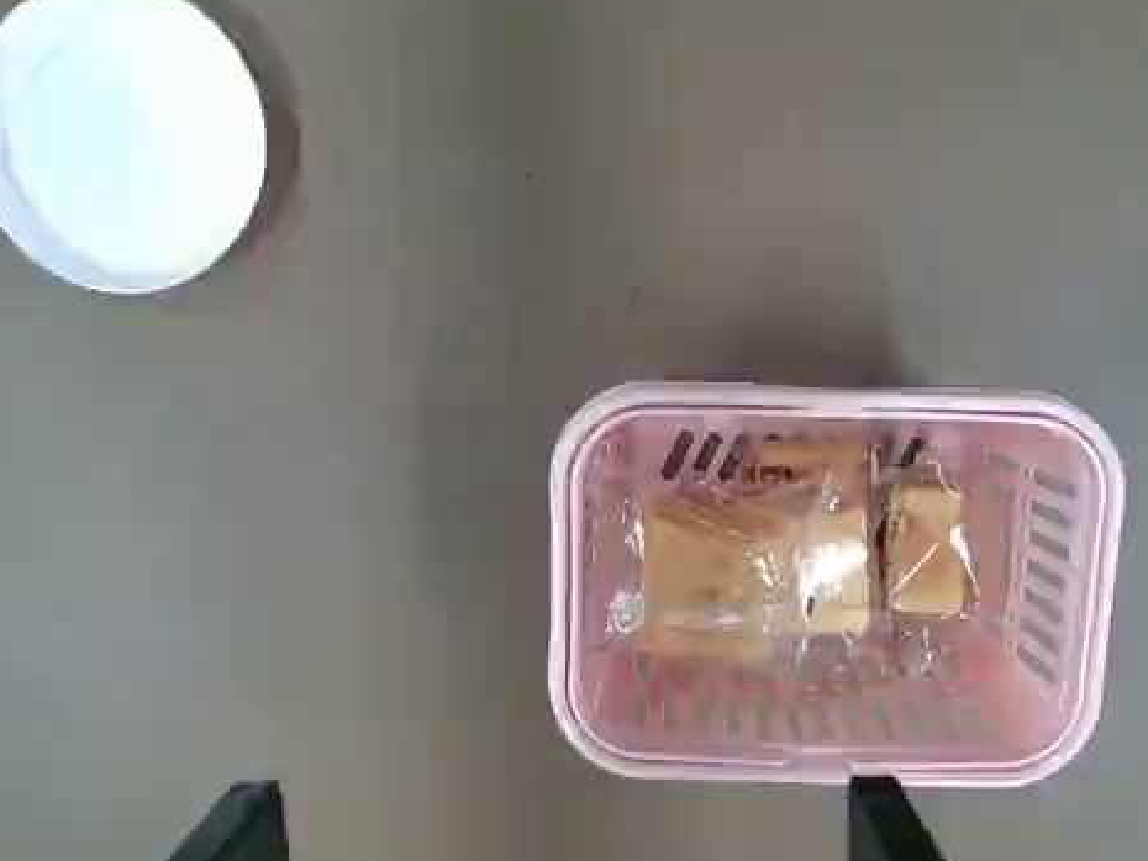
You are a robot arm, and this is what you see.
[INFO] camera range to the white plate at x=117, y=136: 0.588 metres
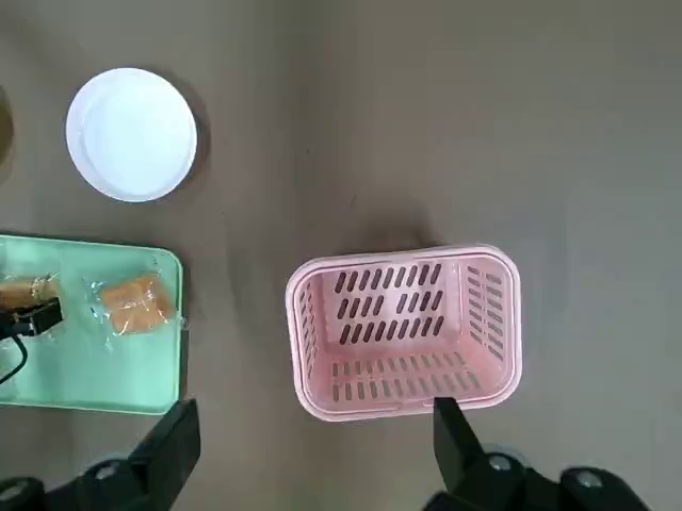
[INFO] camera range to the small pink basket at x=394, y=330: 0.644 metres
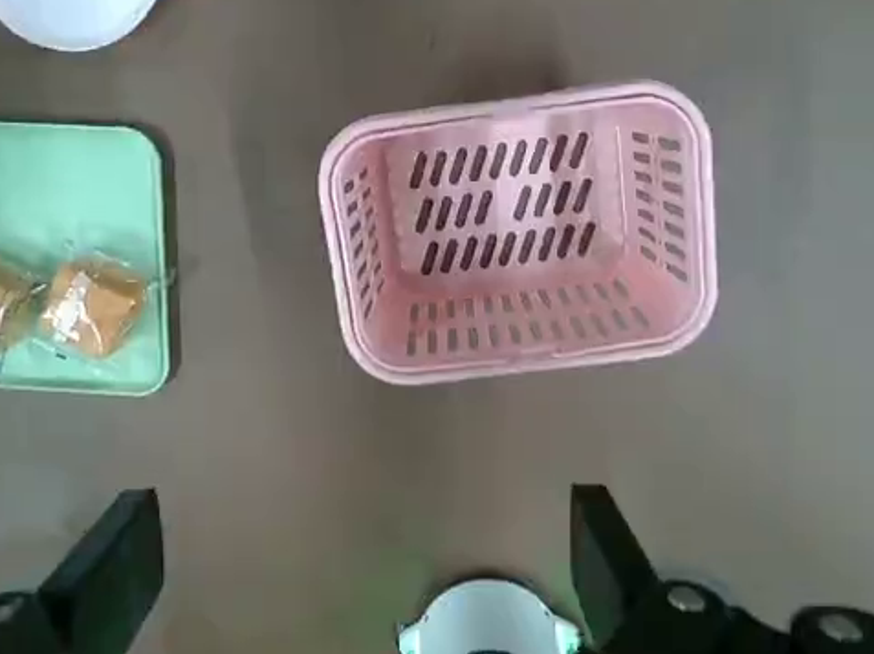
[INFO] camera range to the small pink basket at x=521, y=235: 0.662 metres
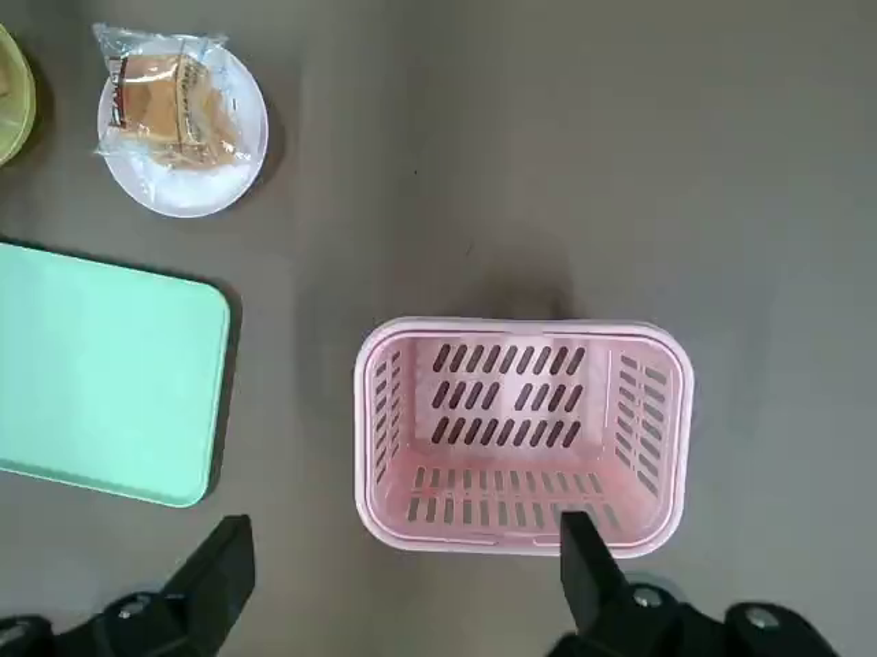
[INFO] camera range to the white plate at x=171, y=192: 0.574 metres
